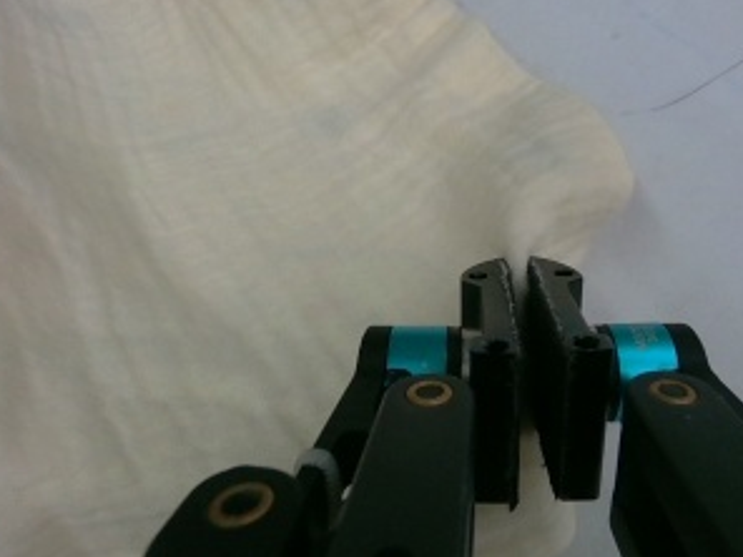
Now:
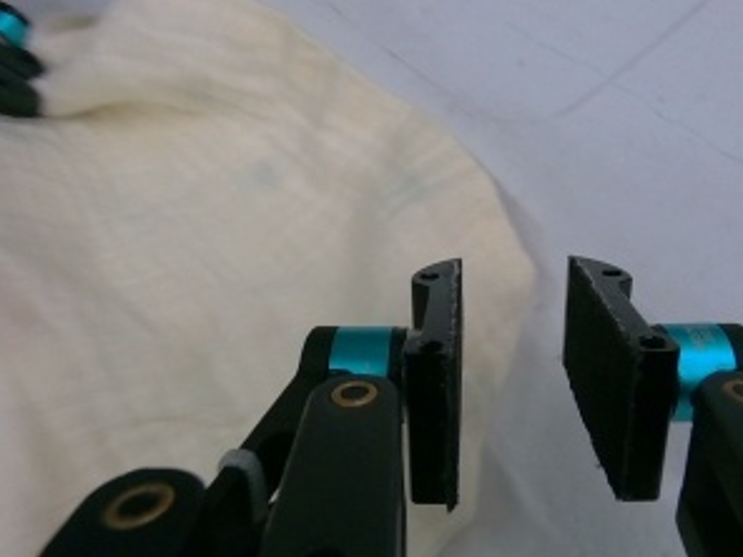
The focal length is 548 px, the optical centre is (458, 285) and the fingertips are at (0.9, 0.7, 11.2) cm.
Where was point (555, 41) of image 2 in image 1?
[665, 16]
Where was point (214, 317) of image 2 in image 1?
[251, 280]
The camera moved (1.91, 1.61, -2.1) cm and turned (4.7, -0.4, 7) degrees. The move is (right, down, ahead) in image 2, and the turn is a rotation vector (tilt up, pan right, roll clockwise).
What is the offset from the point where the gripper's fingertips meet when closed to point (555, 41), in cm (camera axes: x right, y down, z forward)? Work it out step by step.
In image 1: (665, 16)
Lens distortion: small
Without the rotation = (665, 16) rotated by (-4.7, 0.4, -7) degrees = (631, 47)
Disparity in x = 631 - 555 = 76 px
Pixels from centre = 631 - 458 = 173 px
Depth = (focal length * move right - pixels from centre * move ahead) / disparity = (548 * 1.91 - 173 * (-2.1)) / 76 = (1046.68 - (-363.3)) / 76 = 1409.98 / 76 = 18.6 cm
Right of the camera = (x - centre x) * depth / focal length = (555 - 458) * 18.6 / 548 = 3.3 cm
Down from the camera = (y - centre y) * depth / focal length = (41 - 285) * 18.6 / 548 = -8.3 cm
From the fingertips = (right, down, depth) - fingertips = (3.3, -8.3, 18.6) - (0.9, 0.7, 11.2) = (2.4, -9.0, 7.4) cm
Between the fingers? no
